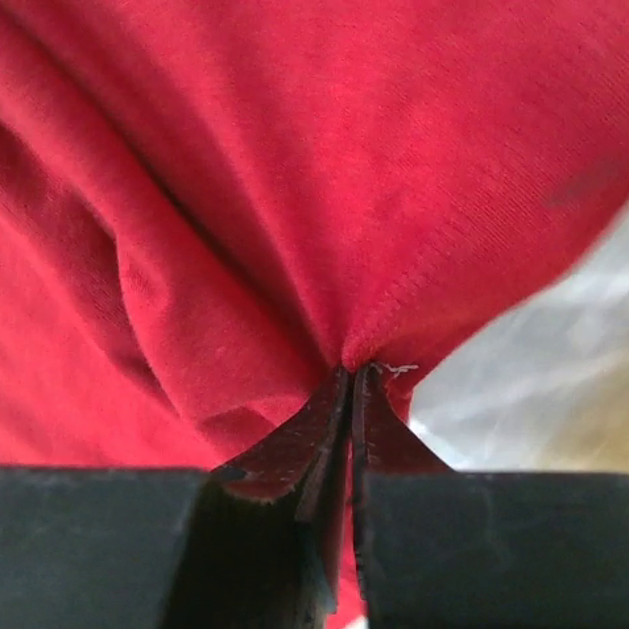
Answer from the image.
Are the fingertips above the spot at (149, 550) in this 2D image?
yes
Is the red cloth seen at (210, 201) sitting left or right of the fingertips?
left
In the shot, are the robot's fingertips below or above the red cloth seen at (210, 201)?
below
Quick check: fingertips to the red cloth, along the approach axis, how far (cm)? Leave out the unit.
2.5
